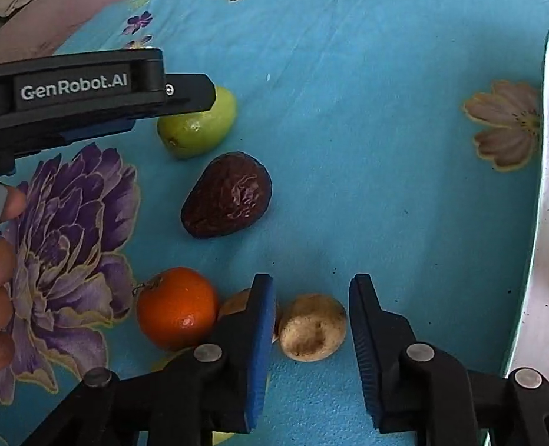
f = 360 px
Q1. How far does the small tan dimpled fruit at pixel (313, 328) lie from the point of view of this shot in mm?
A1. 123 mm

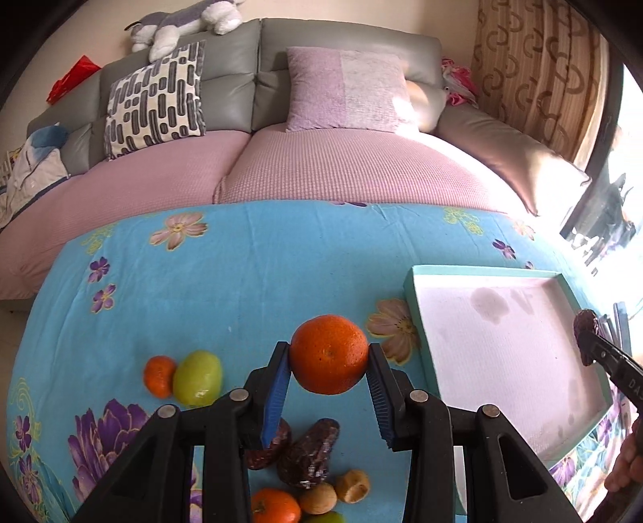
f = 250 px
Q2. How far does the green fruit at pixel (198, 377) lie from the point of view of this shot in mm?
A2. 157 mm

